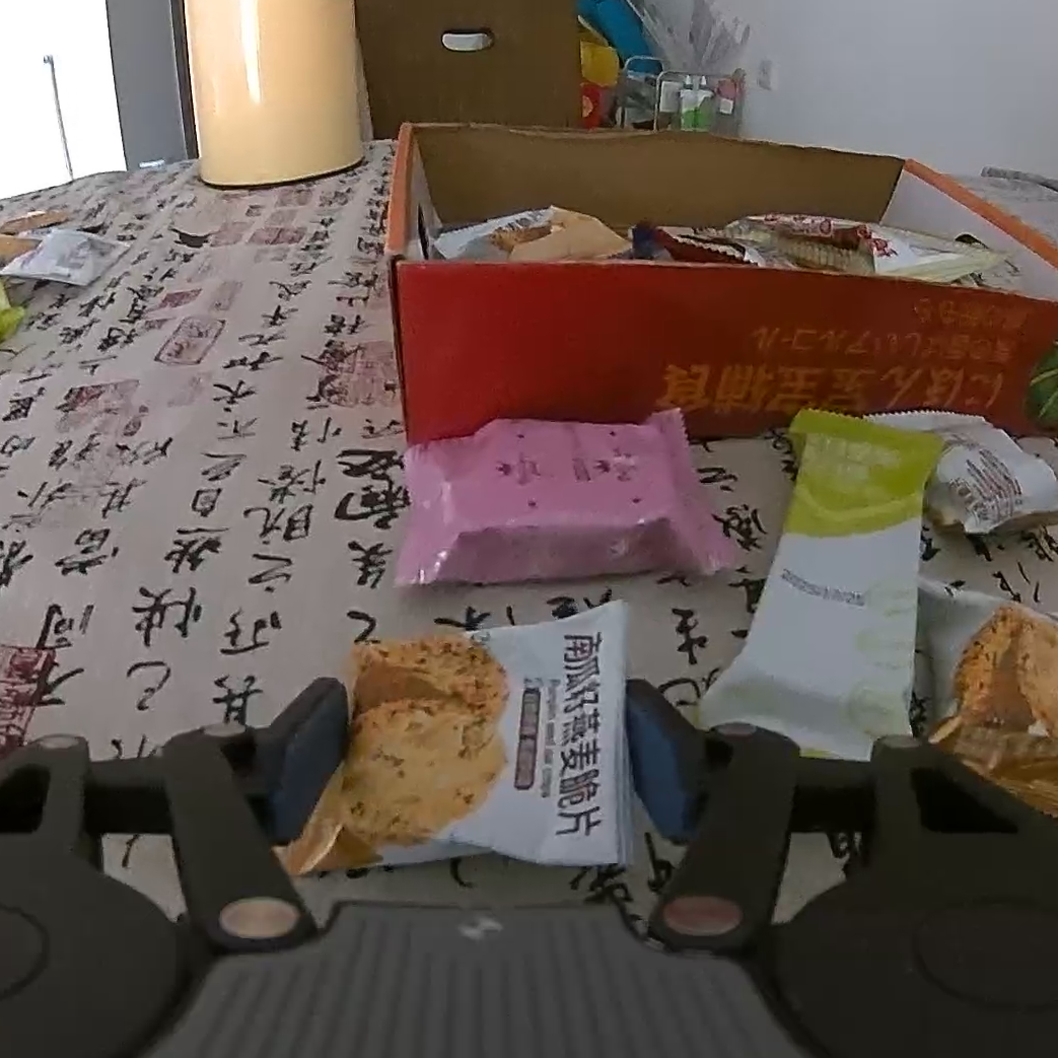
What's the span of the pink packet at x=550, y=503 along its longest direction?

Roughly 89 millimetres.

depth of the yellow thermos jug at x=276, y=16

Roughly 462 millimetres.

which of the cracker packet at x=438, y=747 and the open red box at x=702, y=351 does the camera see from farther away

The open red box.

how far is the small white packet at x=986, y=483 from the yellow thermos jug at x=276, y=16 in real life

Roughly 543 millimetres.

The pink packet at x=550, y=503 and the cracker packet at x=438, y=747: distance?

Roughly 89 millimetres.

